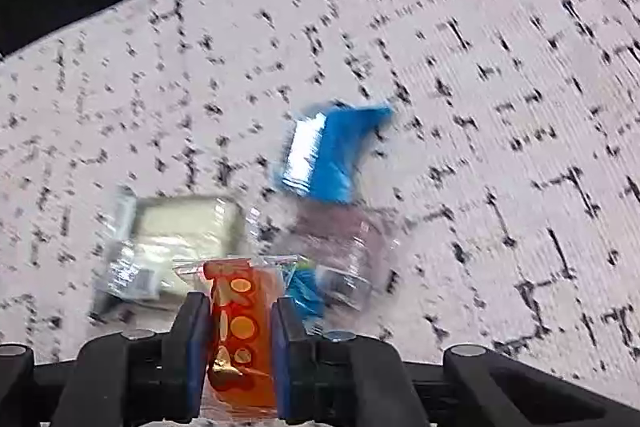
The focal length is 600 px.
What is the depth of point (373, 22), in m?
0.33
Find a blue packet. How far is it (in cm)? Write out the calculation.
Location: (326, 144)
Endpoints: (309, 197), (348, 106)
Apparent size = √((348 − 309)² + (197 − 106)²) = 99 px
Real size ≈ 4.6 cm
Distance from the camera = focal length × real size ÷ apparent size = 600 × 4.6 ÷ 99 = 27.9 cm
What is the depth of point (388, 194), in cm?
26.7
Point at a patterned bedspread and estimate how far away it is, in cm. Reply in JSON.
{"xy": [623, 144], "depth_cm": 22.6}
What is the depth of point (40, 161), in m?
0.38
